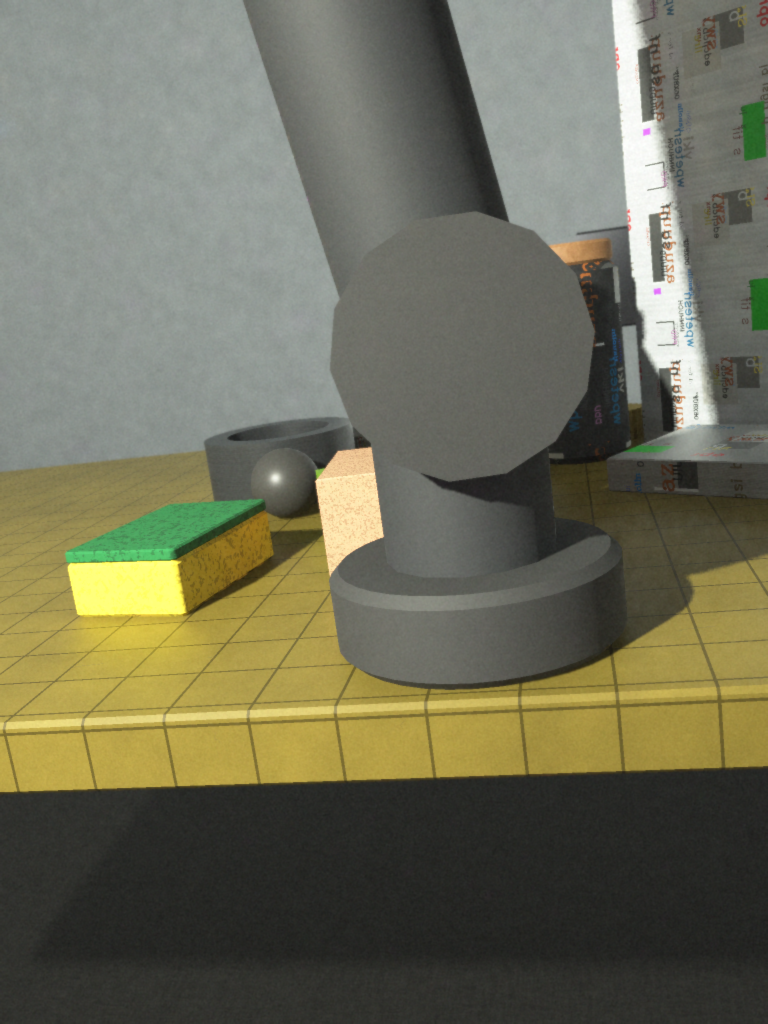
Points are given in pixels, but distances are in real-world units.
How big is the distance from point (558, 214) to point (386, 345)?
3.078m

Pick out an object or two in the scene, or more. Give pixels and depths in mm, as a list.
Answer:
- sponge (169, 559): 463 mm

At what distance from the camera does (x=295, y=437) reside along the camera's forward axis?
2.220 ft

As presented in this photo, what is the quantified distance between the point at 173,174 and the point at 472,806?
2.734 meters

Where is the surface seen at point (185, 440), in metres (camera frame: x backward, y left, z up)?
(-3.745, 0.760, 0.274)

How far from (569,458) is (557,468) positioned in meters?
0.011

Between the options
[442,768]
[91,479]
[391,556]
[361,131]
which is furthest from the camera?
[91,479]

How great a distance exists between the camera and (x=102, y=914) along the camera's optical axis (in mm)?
1363

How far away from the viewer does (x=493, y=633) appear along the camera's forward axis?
1.098ft

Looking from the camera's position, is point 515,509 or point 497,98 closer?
point 515,509

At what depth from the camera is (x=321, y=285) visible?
3461 millimetres

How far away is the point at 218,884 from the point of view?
139.7cm

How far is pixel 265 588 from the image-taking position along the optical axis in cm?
49.9

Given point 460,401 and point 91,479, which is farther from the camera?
point 91,479

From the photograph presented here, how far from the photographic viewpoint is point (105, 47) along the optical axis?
3441 mm

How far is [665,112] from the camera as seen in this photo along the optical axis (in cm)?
65.9

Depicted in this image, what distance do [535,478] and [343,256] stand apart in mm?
105

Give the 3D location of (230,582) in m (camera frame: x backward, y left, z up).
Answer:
(-0.509, 0.080, -0.037)
